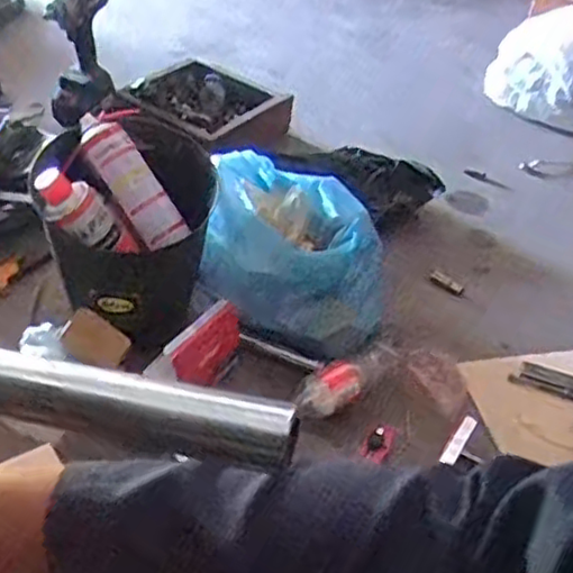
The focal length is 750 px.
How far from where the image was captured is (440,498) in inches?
12.71

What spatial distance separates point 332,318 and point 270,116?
0.59 metres

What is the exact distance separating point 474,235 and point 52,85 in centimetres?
81.0

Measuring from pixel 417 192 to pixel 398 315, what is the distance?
24.9 cm

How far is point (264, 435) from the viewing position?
259 mm

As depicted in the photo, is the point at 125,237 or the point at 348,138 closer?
the point at 125,237

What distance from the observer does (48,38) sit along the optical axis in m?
1.34

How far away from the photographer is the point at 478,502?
0.32 meters

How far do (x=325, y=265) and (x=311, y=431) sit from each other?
0.22m

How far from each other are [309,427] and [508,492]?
0.67 m

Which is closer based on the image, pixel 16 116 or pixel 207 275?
pixel 207 275

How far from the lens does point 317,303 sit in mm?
1003

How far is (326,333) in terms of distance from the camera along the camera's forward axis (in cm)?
102.8

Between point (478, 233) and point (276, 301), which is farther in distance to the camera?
point (478, 233)

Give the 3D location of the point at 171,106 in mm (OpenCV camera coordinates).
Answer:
(-221, -344, 1449)

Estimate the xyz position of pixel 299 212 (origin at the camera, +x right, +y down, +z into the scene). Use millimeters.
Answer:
(18, -103, 1069)

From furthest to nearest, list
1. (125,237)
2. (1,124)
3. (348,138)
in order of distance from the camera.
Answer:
(348,138) > (1,124) > (125,237)

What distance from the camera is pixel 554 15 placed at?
1538mm

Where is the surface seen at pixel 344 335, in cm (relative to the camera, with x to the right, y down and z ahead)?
(7.9, 6.8, 103.1)

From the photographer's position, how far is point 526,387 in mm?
1049

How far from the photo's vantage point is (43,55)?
1355mm

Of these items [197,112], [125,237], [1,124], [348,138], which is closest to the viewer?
[125,237]

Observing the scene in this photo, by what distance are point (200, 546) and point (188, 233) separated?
0.68 m
